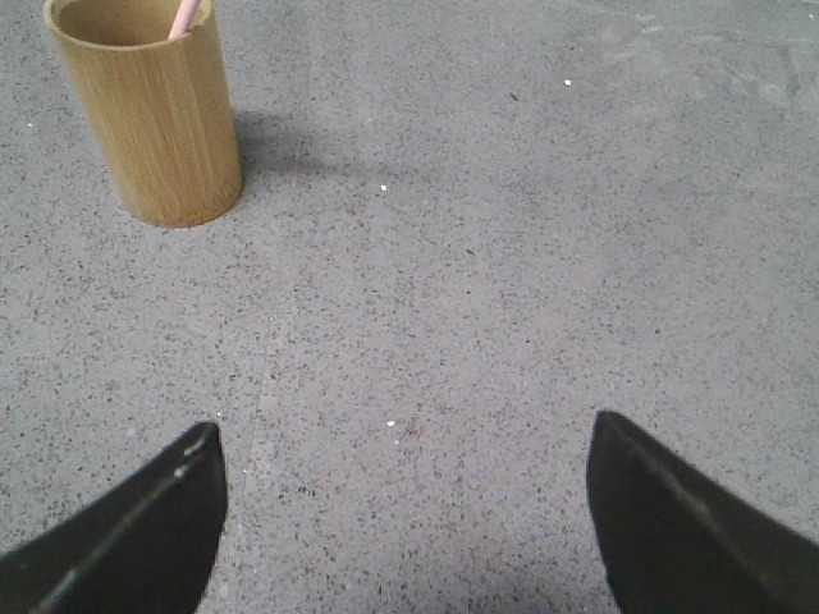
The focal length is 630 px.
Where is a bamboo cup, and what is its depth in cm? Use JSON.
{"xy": [151, 90], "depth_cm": 32.3}
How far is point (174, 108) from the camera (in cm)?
33.7
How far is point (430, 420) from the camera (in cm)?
34.5
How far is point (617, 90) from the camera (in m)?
0.543
